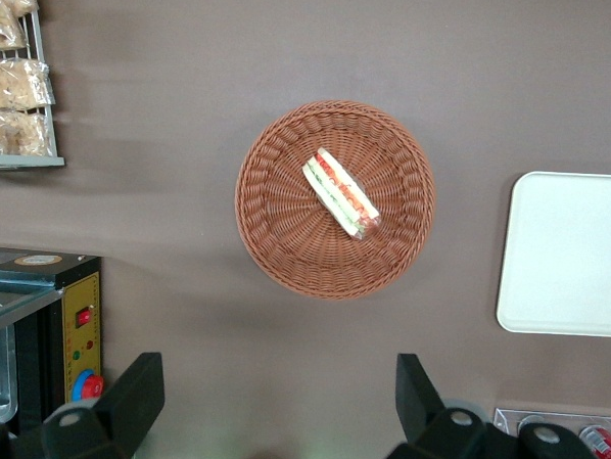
<question>At what distance from the camera does the spot at x=579, y=111 appear?
a. 278 mm
b. 596 mm</question>
<answer>b. 596 mm</answer>
<question>I want to know how far the spot at x=505, y=154 is from the spot at x=57, y=297.
a. 317 mm
b. 1520 mm
c. 694 mm</question>
<answer>c. 694 mm</answer>
<question>How far off is the spot at x=298, y=91 from whoever took this picture?
a. 612 mm
b. 1219 mm</question>
<answer>a. 612 mm</answer>
<question>What's the range from the camera to the spot at x=57, y=297?
a. 970 mm
b. 555 mm
c. 1694 mm</question>
<answer>b. 555 mm</answer>
<question>From this vantage point, how far off is the spot at x=65, y=65?
a. 1085 mm
b. 622 mm
c. 1893 mm</question>
<answer>b. 622 mm</answer>
<question>Need to know the nearer one: the spot at x=469, y=431 or the spot at x=505, y=154.
a. the spot at x=505, y=154
b. the spot at x=469, y=431</question>
<answer>b. the spot at x=469, y=431</answer>
<question>distance from camera to the spot at x=229, y=330?
a. 683 mm
b. 327 mm</question>
<answer>a. 683 mm</answer>
